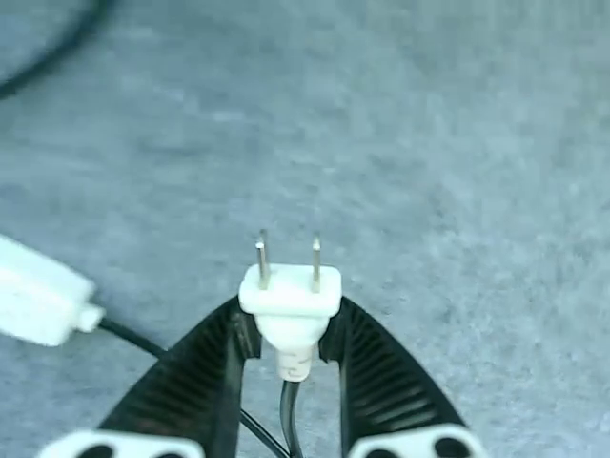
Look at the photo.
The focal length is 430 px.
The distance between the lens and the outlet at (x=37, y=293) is 6.4 inches.
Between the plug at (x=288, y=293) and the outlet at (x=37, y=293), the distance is 4.4 inches.
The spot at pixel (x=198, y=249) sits 6.9 inches from the camera.
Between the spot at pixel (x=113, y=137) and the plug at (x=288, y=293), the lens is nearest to the plug at (x=288, y=293).
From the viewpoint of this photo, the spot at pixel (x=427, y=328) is 7.5 inches away.
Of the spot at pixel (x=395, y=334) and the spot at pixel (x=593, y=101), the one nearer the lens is the spot at pixel (x=593, y=101).
